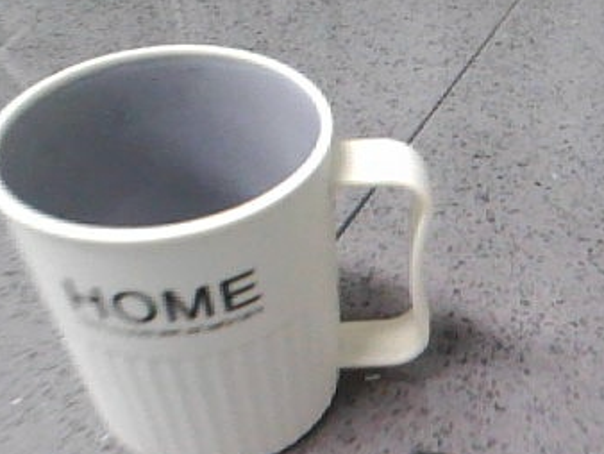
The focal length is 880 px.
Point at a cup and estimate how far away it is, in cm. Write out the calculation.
Pixel: (165, 179)
Endpoints: (138, 51), (323, 410)
Span in pixels = sqrt((323 - 138)^2 + (410 - 51)^2) = 404 px
Actual span ≈ 11.2 cm
Depth = focal length * actual span / span in pixels = 880 * 11.2 / 404 = 24.4 cm
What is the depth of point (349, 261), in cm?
31.9
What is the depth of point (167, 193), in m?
0.256
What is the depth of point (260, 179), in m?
0.252
